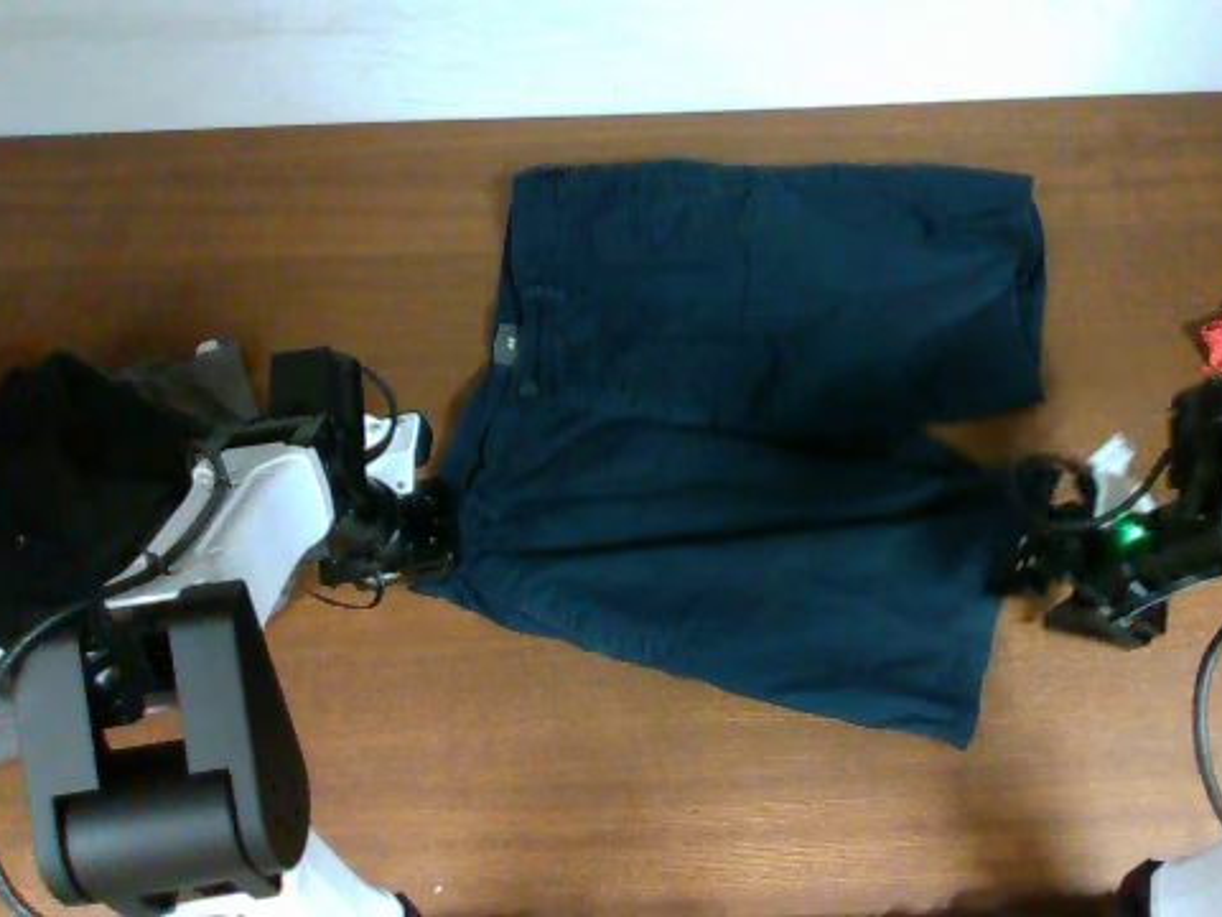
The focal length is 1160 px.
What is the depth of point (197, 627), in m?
0.472
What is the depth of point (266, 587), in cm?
56.6
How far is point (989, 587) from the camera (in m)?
0.871
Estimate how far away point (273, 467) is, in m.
0.625
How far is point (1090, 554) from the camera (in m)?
0.807
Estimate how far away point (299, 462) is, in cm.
63.7
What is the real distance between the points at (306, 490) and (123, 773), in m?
0.196
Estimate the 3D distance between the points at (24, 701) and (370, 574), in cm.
37.1
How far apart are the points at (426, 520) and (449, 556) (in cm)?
3.4
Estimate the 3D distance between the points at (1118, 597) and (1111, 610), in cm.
1.3
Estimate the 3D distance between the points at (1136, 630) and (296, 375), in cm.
59.7
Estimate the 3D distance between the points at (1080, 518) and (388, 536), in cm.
48.1
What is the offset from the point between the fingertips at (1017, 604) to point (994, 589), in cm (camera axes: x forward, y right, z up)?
-3.2, -2.5, 1.5
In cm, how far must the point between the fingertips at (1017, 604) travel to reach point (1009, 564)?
4.8
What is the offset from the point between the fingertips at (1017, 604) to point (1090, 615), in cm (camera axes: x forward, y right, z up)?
-7.9, 3.2, 0.3
